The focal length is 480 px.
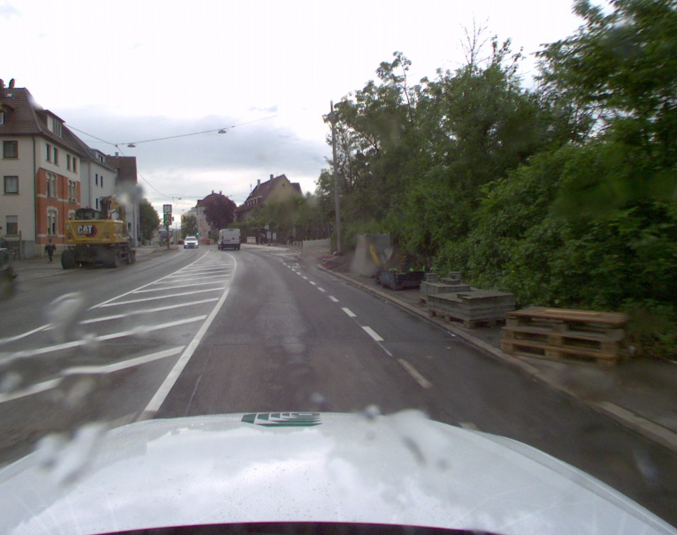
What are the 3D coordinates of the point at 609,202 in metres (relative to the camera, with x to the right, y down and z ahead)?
(3.62, -0.90, 7.10)

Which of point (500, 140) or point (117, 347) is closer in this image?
point (117, 347)

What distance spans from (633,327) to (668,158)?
8.16ft

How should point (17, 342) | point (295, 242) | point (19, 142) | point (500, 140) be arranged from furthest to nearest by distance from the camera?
point (295, 242) > point (19, 142) > point (500, 140) > point (17, 342)

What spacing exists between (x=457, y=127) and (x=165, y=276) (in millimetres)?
11453

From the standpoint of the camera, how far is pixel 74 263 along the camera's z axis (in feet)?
75.9

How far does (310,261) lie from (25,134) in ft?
87.7

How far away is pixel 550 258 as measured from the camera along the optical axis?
7845mm

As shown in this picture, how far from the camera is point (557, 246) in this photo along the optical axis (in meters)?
7.94

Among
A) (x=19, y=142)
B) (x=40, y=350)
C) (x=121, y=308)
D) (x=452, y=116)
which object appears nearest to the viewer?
(x=40, y=350)

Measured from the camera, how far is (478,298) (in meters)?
7.83

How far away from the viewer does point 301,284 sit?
48.2ft

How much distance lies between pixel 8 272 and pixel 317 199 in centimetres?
3374

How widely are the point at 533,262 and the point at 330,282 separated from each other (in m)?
7.89

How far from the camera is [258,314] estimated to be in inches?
355

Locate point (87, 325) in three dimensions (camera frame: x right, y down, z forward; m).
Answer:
(-4.37, 1.00, 7.84)

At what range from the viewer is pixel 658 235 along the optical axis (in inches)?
253

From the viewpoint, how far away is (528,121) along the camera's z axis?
45.3ft

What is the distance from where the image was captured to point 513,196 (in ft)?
33.7

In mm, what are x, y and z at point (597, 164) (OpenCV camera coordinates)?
(3776, -1544, 7673)

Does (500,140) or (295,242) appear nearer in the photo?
(500,140)

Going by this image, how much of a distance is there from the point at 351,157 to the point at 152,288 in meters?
28.0

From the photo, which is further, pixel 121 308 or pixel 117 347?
pixel 121 308
